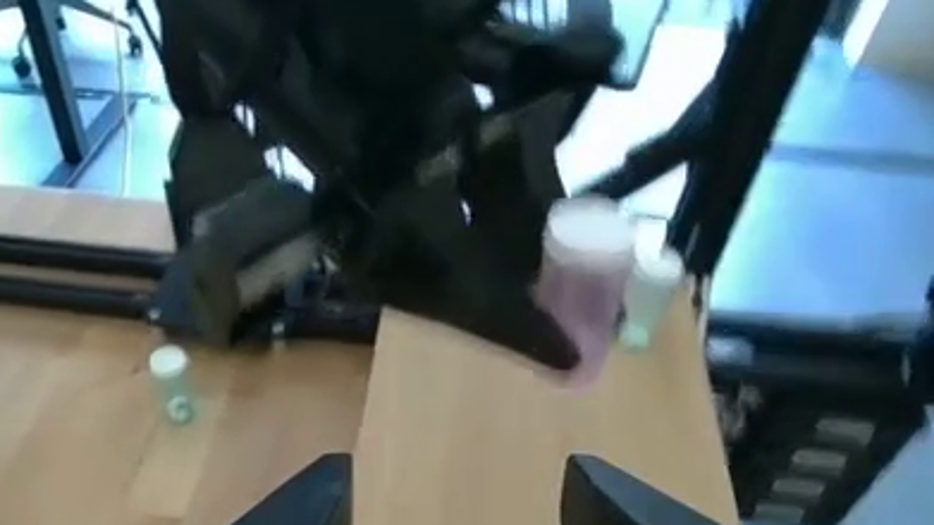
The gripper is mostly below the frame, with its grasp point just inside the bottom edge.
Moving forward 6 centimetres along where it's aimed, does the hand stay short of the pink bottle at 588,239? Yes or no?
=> yes
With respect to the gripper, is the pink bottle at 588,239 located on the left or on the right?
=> right
